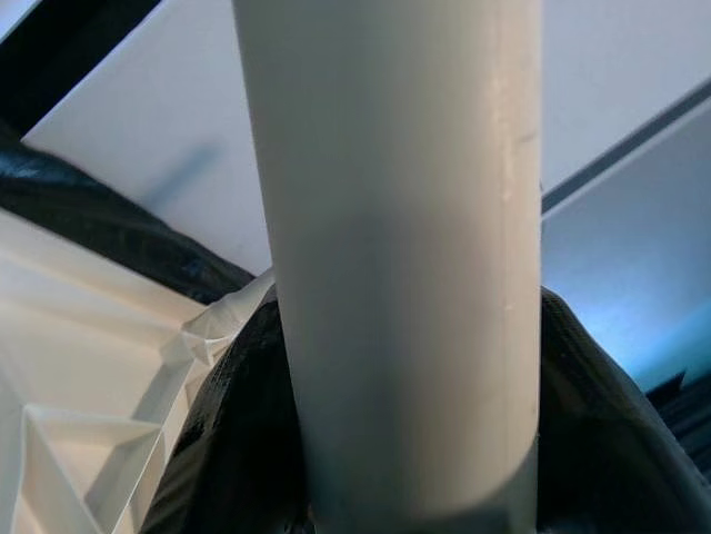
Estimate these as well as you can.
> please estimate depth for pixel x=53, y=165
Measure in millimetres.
About 545mm
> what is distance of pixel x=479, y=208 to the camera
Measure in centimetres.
About 5.3cm
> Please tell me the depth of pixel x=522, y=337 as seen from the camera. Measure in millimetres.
About 56mm
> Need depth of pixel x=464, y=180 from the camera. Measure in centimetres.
About 5.3cm
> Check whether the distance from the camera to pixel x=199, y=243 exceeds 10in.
Yes
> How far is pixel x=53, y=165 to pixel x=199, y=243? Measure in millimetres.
About 217mm
